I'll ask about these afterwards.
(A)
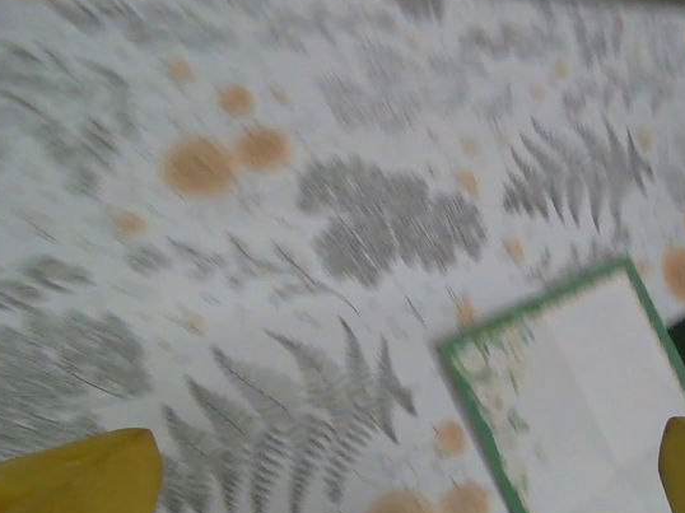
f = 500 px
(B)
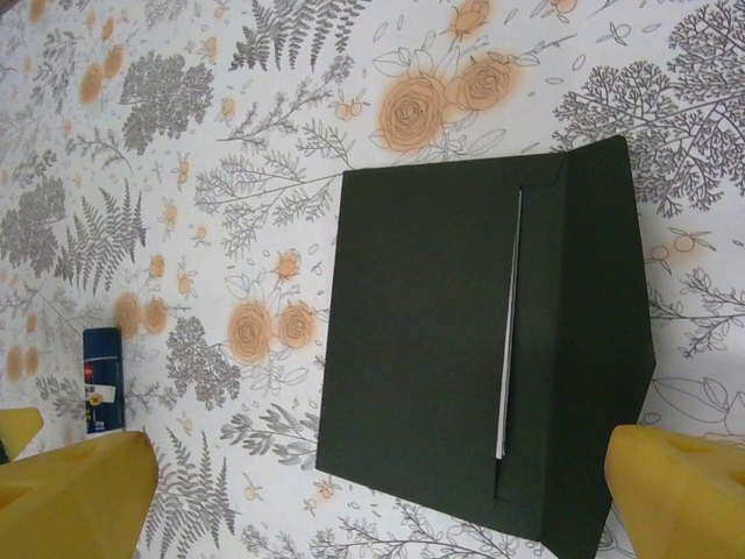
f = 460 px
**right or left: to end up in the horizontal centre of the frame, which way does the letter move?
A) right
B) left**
B)

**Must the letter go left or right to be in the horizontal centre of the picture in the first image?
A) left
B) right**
A)

